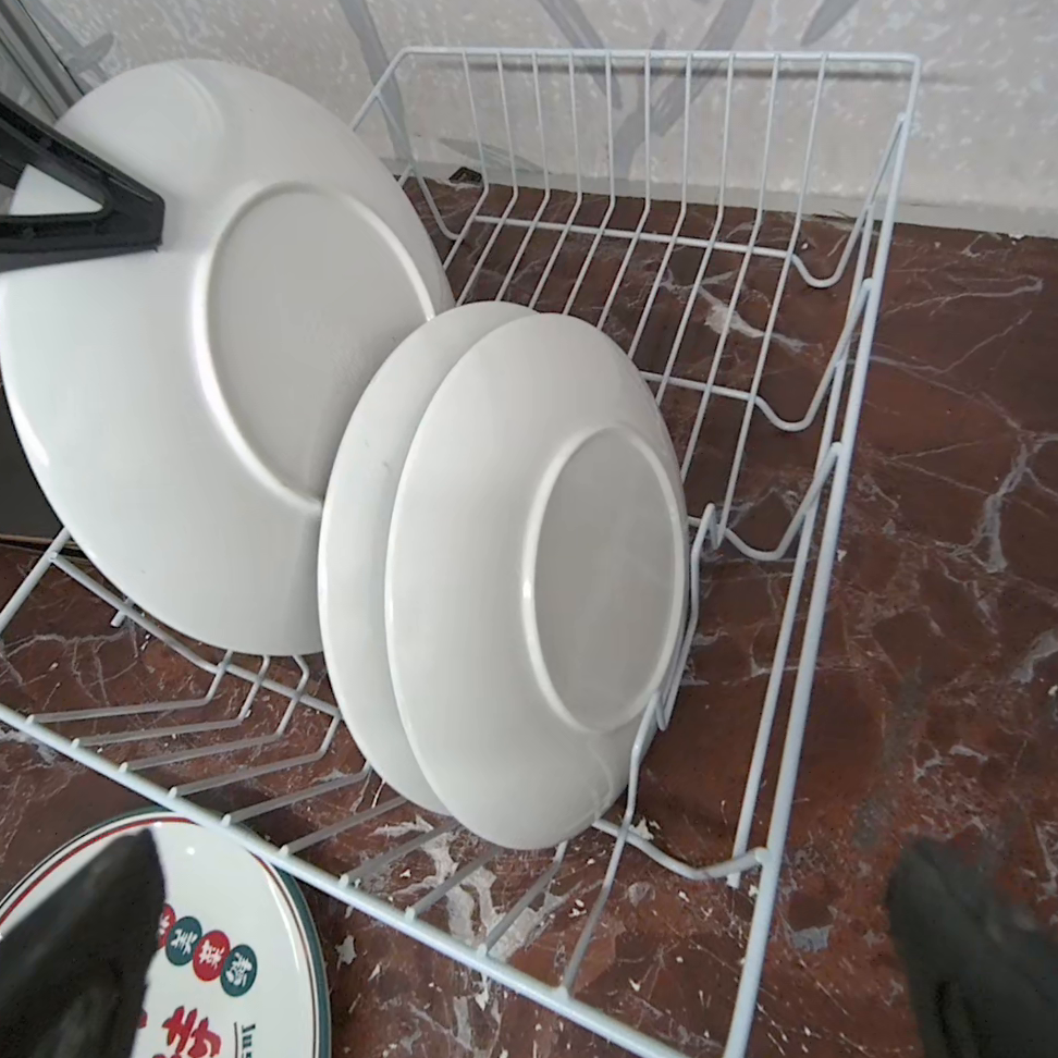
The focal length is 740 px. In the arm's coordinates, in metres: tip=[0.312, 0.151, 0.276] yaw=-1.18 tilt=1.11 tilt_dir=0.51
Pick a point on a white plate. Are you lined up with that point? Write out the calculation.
White plate: pixel (188, 360)
Spot straight below the gripper: (647, 971)
Gap right in the picture ≈ -0.104 m
Gap up in the picture ≈ 0.133 m
Picture right, in the arm's axes = (cos(yaw), sin(yaw)) = (cos(-1.18), sin(-1.18)) = (0.381, -0.925)
Picture up, in the arm's axes = (-sin(yaw), cos(yaw)) = (0.925, 0.381)
Move = gap right · picture right + gap up · picture up = -0.104 · (0.381, -0.925) + 0.133 · (0.925, 0.381) = (0.083, 0.147) m
New position = tip + move = (0.312, 0.151) + (0.083, 0.147) = (0.395, 0.298) m
Length of the move = √(0.083² + 0.147²) = 0.169 m
Lined up (within 0.02 m)? 0.169 ≥ 0.02, so no
